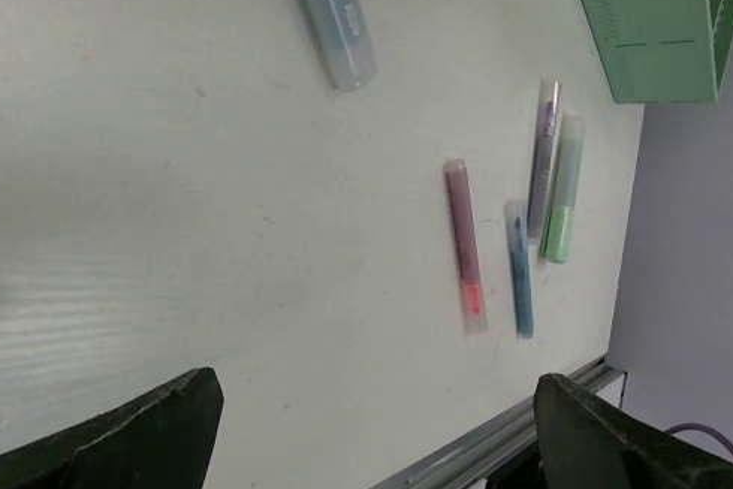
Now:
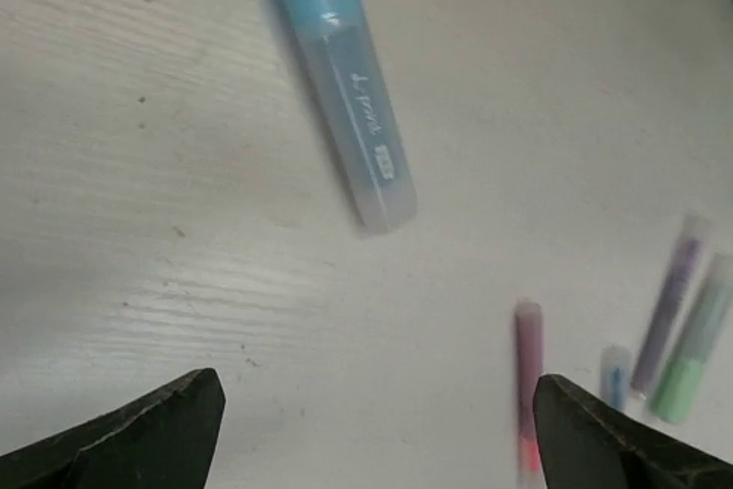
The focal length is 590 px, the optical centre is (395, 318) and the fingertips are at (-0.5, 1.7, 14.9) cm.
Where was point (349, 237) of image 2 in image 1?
[324, 95]
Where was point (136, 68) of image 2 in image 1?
out of view
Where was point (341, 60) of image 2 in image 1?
out of view
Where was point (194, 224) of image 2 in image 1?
[211, 84]
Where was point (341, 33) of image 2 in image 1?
out of view
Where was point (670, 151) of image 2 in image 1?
[524, 24]
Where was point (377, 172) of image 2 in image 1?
[346, 30]
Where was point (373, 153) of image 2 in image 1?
[342, 11]
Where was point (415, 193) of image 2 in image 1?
[372, 51]
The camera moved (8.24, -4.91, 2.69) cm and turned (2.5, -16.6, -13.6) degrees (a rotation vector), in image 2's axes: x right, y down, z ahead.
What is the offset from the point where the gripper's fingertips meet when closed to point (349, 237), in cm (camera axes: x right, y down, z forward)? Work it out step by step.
Match in image 1: (324, 95)
Lens distortion: small
With the camera's turn undone = (324, 95) rotated by (-2.5, 16.6, 13.6) degrees = (547, 130)
Parallax in x = 547 - 349 = 198 px
Pixels from centre = 547 - 395 = 152 px
Depth = (focal length * move right - pixels from centre * move ahead) / parallax = (590 * 8.24 - 152 * 2.69) / 198 = (4861.6 - 408.88) / 198 = 4452.72 / 198 = 22.5 cm
Right of the camera = (x - centre x) * depth / focal length = (349 - 395) * 22.5 / 590 = -1.8 cm
Down from the camera = (y - centre y) * depth / focal length = (237 - 318) * 22.5 / 590 = -3.1 cm
From the fingertips = (right, down, depth) - fingertips = (-1.8, -3.1, 22.5) - (-0.5, 1.7, 14.9) = (-1.3, -4.8, 7.6) cm
Would closing now pinch that exact spot? no
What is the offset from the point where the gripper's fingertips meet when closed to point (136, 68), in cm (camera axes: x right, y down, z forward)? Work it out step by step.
Match in image 1: out of view, so can't triangulate
Depth by eye ~ 16.9 cm
Right of the camera ~ -7.5 cm
Down from the camera ~ -7.3 cm
From the fingertips = (right, down, depth) - fingertips = (-7.5, -7.3, 16.9) - (-0.5, 1.7, 14.9) = (-7.0, -9.0, 2.0) cm
Would closing now pinch that exact spot? no
